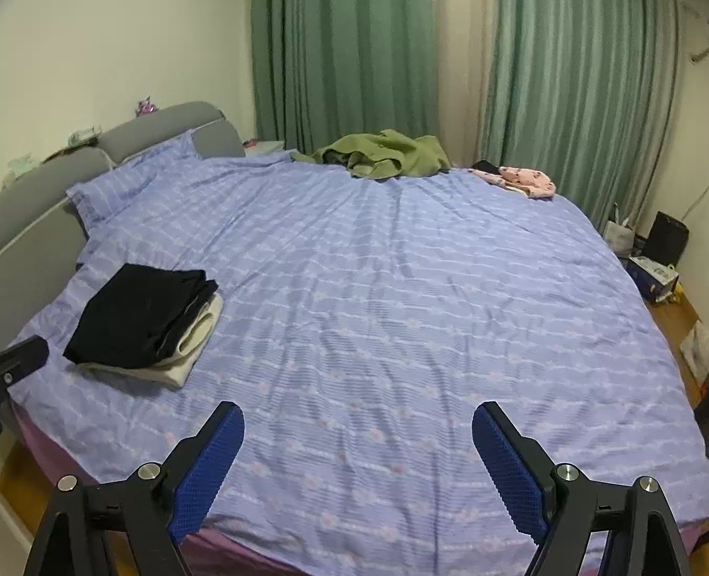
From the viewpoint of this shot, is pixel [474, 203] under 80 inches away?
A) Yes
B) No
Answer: A
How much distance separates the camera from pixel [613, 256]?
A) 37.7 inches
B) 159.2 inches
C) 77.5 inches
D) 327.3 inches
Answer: A
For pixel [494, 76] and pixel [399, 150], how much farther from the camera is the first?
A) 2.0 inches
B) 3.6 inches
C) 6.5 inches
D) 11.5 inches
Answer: D
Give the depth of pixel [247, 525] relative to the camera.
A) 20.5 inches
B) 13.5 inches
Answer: B
